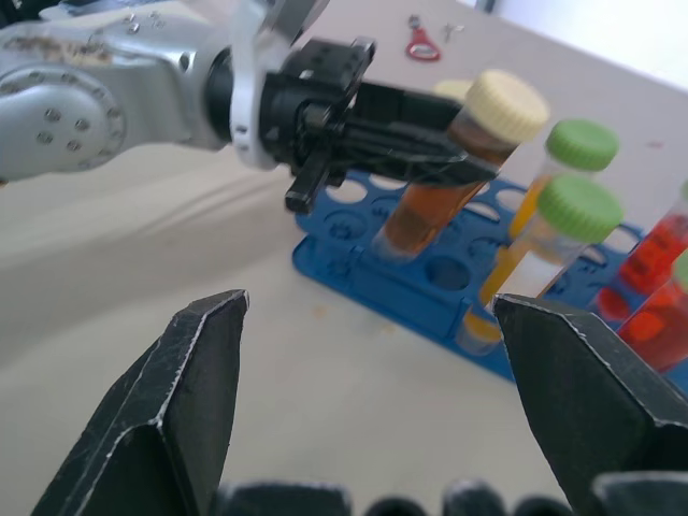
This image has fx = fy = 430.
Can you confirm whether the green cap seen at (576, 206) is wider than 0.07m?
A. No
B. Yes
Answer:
A. No
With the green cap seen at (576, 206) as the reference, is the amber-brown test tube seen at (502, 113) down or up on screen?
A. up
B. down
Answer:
A. up
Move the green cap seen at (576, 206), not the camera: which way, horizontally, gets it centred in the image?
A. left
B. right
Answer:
A. left
